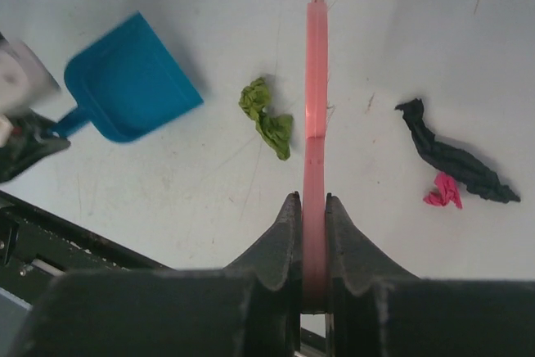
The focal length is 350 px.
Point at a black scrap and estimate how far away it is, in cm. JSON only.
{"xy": [452, 163], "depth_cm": 34.1}
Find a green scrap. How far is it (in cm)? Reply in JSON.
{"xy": [266, 117], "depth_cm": 39.0}
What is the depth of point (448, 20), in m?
0.347
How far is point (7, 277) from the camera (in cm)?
53.0
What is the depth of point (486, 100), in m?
0.342
